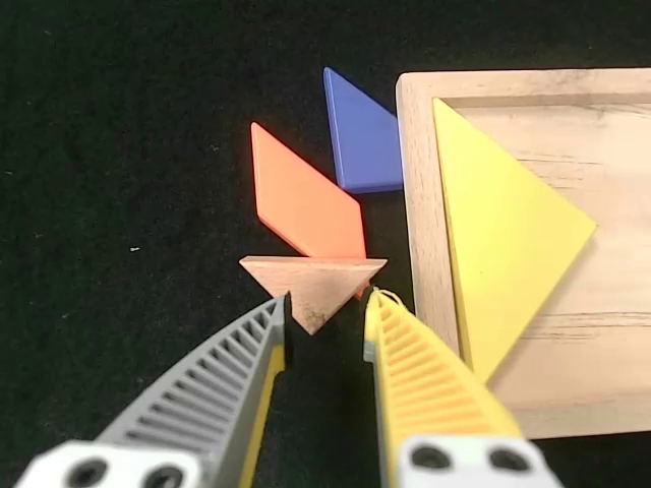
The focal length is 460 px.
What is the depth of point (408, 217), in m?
0.16
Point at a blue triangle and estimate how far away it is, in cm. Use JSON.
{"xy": [361, 137], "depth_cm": 16.5}
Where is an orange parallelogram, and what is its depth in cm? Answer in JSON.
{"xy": [306, 203], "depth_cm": 15.8}
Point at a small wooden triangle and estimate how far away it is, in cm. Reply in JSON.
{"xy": [313, 286], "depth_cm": 14.6}
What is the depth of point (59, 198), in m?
0.17
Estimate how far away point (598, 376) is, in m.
0.15
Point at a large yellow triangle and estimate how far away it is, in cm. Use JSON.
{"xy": [498, 234], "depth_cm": 15.2}
